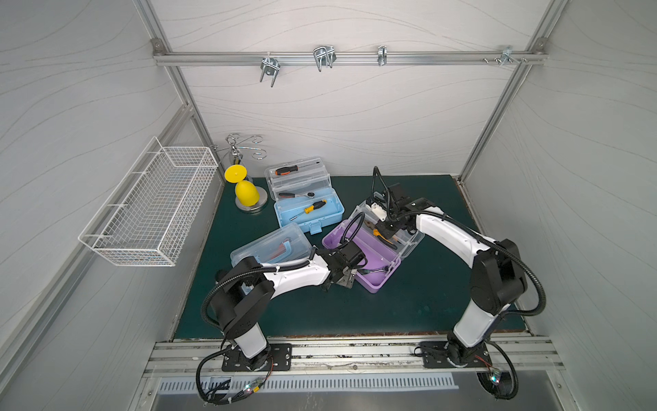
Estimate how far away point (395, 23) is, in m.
0.762
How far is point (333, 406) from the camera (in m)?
0.679
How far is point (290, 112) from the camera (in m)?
0.989
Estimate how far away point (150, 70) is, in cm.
78.7
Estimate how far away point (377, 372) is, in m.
0.729
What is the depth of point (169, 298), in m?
0.828
